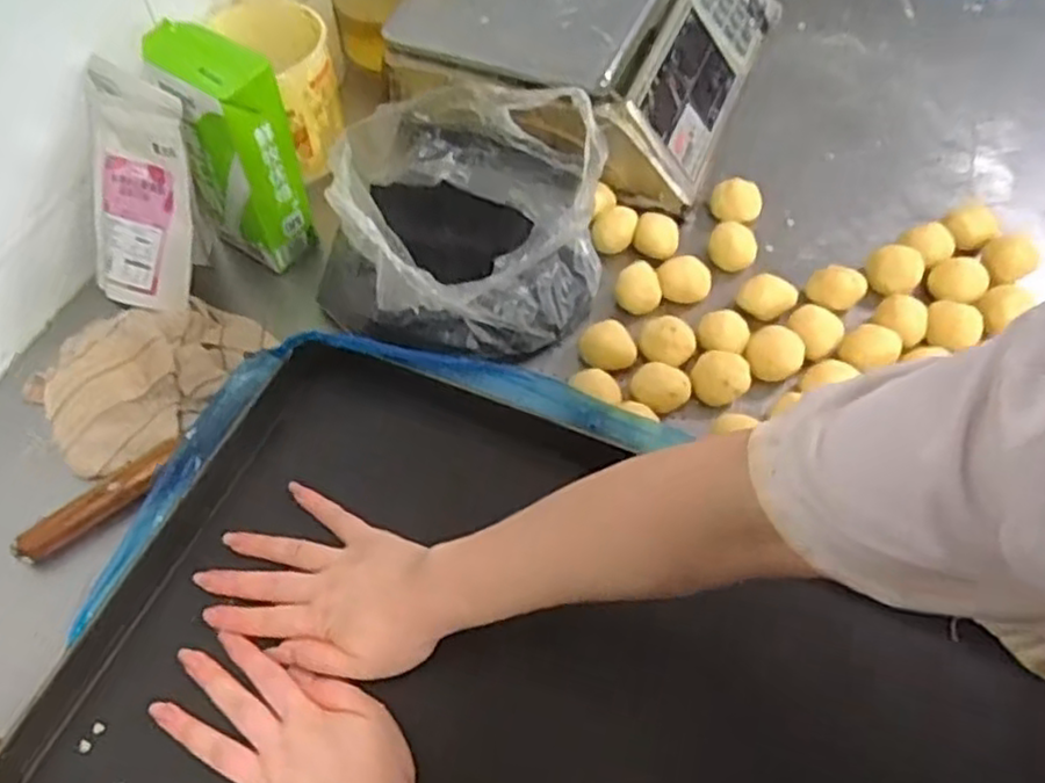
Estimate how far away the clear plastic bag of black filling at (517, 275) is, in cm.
68.2
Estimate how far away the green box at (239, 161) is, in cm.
70.4
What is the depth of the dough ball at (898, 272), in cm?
69.5
